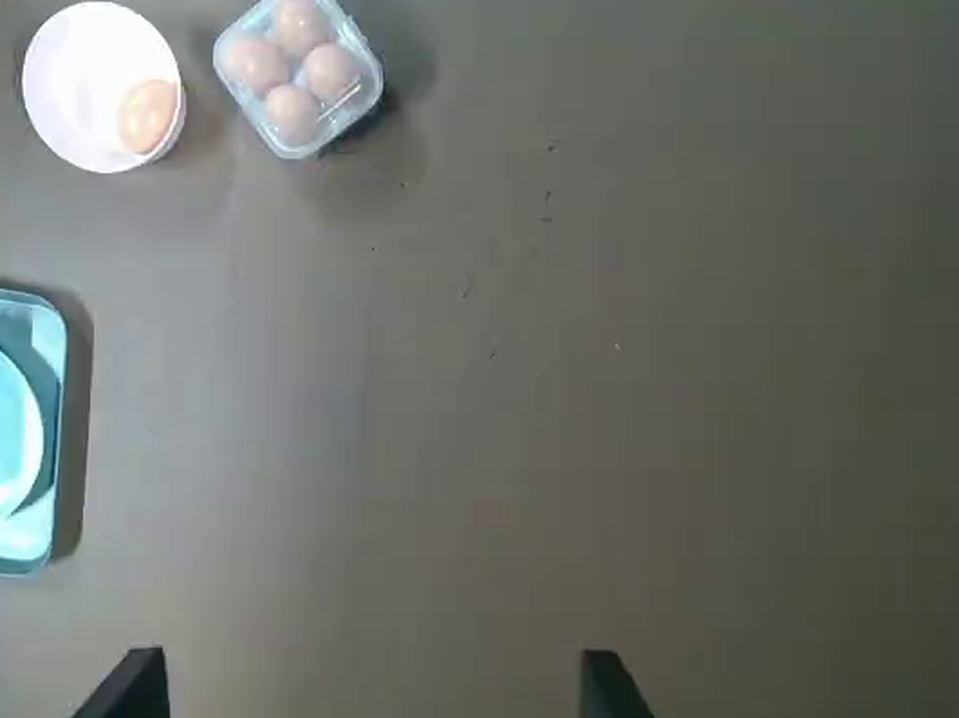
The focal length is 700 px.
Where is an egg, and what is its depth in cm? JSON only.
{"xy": [253, 60], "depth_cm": 49.5}
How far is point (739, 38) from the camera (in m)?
0.540
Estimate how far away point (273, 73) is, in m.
0.502
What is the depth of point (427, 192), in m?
0.565
